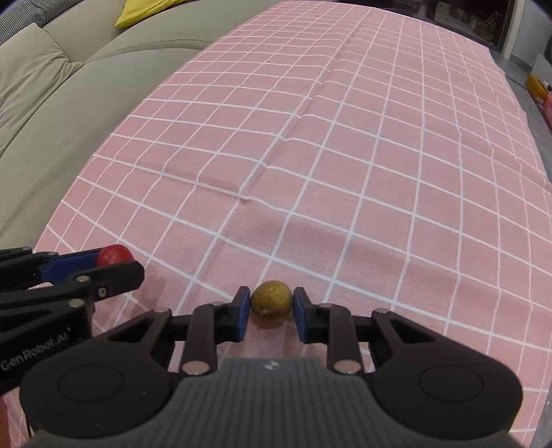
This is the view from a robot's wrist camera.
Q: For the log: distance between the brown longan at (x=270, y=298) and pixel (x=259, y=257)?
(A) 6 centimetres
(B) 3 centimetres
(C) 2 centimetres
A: (A)
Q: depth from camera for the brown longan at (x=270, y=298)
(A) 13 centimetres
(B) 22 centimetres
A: (A)
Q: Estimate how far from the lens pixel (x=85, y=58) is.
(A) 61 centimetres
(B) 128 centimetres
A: (A)
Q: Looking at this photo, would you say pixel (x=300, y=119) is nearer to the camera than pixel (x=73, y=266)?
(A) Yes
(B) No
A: (B)
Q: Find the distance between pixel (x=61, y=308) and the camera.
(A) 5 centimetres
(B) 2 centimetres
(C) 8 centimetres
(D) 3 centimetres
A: (C)
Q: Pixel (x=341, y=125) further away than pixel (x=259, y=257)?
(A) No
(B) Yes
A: (B)
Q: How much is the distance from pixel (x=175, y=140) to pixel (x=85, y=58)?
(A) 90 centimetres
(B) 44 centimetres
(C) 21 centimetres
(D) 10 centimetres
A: (A)
